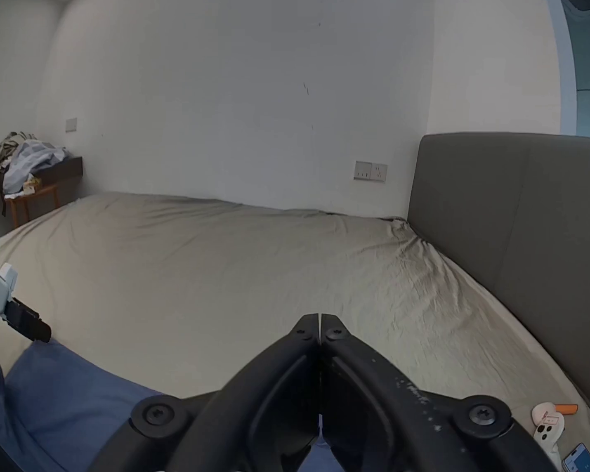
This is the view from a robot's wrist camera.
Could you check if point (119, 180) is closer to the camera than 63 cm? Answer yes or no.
no
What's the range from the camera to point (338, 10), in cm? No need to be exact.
84 cm
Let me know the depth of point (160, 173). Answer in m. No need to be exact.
1.24 m
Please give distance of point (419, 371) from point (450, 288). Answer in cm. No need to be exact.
36 cm
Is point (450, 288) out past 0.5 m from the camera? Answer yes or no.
yes
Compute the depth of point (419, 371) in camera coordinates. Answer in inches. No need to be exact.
14 in
